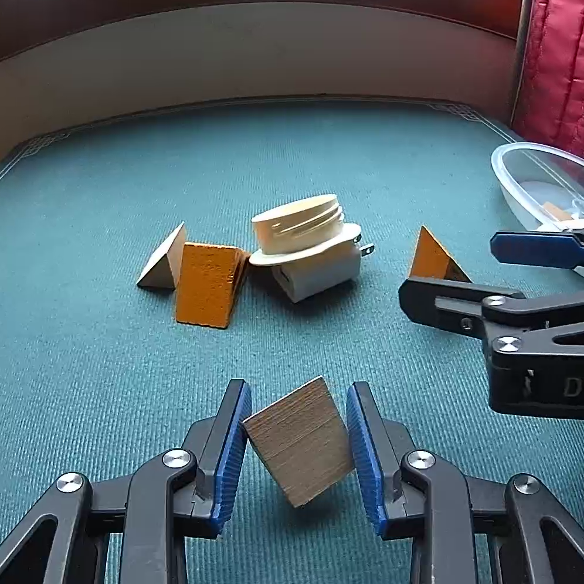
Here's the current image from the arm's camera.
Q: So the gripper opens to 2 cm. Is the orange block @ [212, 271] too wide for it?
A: Yep.
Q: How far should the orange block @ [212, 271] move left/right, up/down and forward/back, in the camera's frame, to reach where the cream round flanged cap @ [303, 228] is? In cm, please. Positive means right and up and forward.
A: (4.7, 2.2, -0.3)
